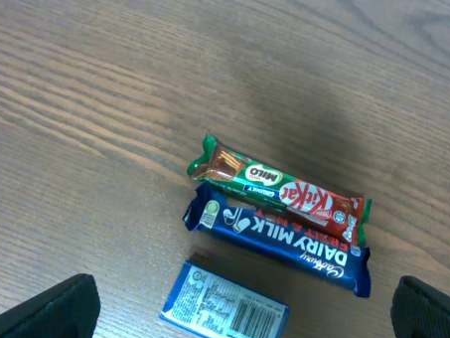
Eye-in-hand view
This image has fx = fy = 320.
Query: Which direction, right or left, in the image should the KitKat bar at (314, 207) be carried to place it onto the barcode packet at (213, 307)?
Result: left
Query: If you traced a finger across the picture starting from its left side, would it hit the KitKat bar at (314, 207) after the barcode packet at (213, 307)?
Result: yes
